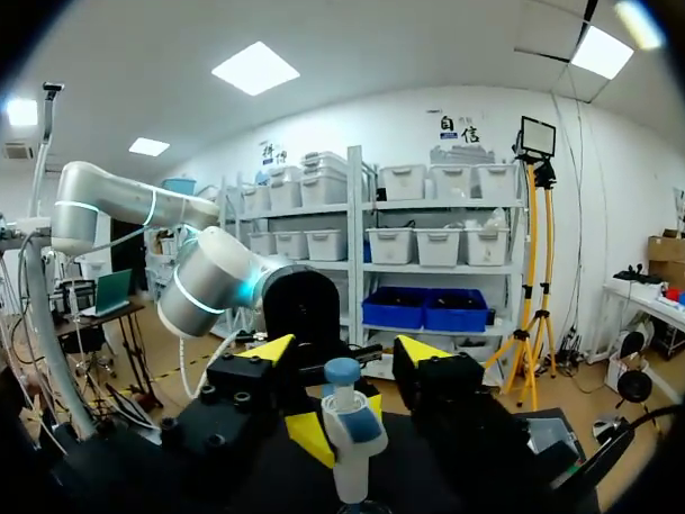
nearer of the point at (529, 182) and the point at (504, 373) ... The point at (529, 182).
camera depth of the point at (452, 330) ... 1.35 m.
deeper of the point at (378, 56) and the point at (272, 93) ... The point at (272, 93).
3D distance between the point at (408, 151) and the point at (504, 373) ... 2.03 m.
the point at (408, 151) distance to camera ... 1.93 m.
